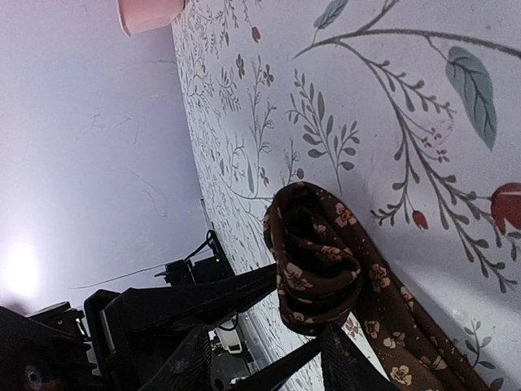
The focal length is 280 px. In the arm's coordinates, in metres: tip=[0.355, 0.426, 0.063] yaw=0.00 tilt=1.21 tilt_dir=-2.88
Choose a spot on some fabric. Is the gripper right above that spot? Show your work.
Fabric: pixel (334, 273)
Where the gripper would land: (300, 321)
Error right in the picture ≈ -0.007 m (measured parallel to the ground, though from here the point appears right of the landing spot)
Error up in the picture ≈ 0.013 m
Picture right, in the arm's axes = (cos(yaw), sin(yaw)) = (cos(0.00), sin(0.00)) = (1.000, 0.000)
Picture up, in the arm's axes = (-sin(yaw), cos(yaw)) = (0.000, 1.000)
Move = error right * picture right + error up * picture up = -0.007 * (1.000, 0.000) + 0.013 * (0.000, 1.000) = (-0.007, 0.013) m
Goal = tip + move = (0.355, 0.426) + (-0.007, 0.013) = (0.348, 0.439) m
Length of the move = sqrt((-0.007)^2 + 0.013^2) = 0.015 m
Lined up (within 0.02 m)? 0.015 < 0.02, so yes
